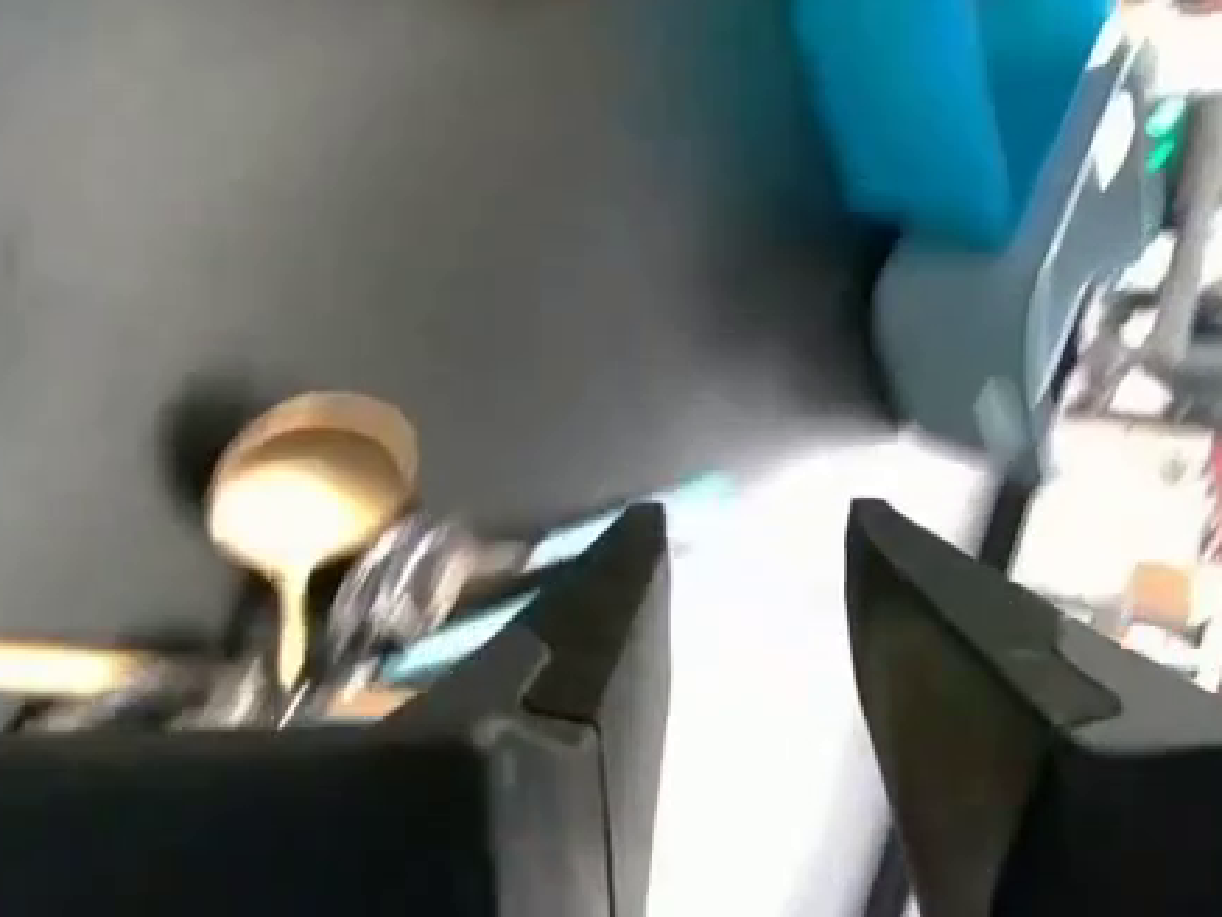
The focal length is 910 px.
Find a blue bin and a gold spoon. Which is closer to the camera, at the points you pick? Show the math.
Blue bin: pixel (949, 46), depth: about 30.4 cm
Gold spoon: pixel (317, 471), depth: about 18.8 cm
Comparison: 18.8 < 30.4
Answer: gold spoon
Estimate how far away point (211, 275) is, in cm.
17.9
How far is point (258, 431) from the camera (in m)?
0.182
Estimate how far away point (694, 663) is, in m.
0.340
